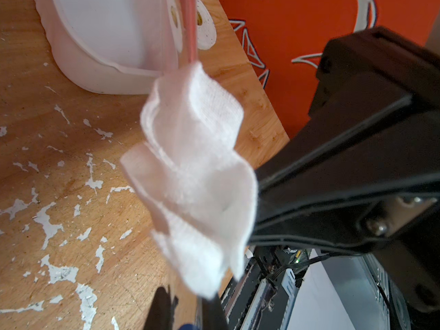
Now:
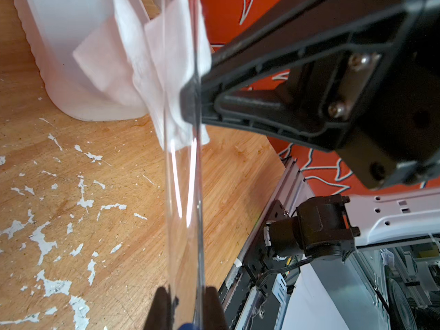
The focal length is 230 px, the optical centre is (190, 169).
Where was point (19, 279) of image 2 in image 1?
[21, 264]
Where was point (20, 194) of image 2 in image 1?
[23, 170]
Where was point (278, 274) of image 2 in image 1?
[288, 269]
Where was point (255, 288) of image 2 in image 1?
[265, 280]
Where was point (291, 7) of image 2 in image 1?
moved
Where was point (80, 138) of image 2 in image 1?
[90, 112]
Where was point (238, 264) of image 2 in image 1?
[249, 255]
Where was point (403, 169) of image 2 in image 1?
moved
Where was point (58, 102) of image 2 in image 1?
[66, 70]
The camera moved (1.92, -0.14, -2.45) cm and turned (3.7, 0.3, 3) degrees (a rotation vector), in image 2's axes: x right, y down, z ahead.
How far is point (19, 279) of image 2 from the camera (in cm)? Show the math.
Same point in image 1: (21, 264)
Lens distortion: small, but non-square pixels can throw off triangulation
Estimated depth ≈ 19.6 cm
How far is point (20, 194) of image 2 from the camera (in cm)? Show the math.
Same point in image 1: (23, 170)
Lens distortion: small
Corrected for the turn = (23, 170) rotated by (-3.7, -0.3, -3) degrees = (21, 194)
Disparity in x = 21 - 20 = 1 px, too small to triangulate
Estimated depth ≈ 21.9 cm
